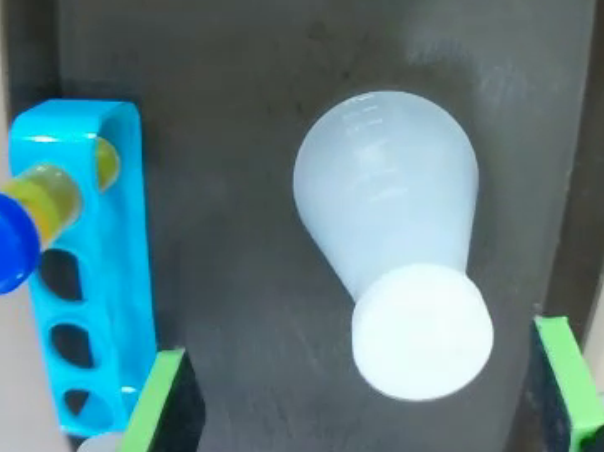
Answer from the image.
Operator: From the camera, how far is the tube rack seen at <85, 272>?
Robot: 0.250 metres.
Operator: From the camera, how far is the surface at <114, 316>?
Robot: 0.266 metres.
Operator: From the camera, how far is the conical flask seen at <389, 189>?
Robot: 0.210 metres.
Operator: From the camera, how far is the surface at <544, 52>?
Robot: 0.255 metres.
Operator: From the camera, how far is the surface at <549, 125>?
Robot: 0.268 metres.
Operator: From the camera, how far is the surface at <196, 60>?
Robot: 0.264 metres.
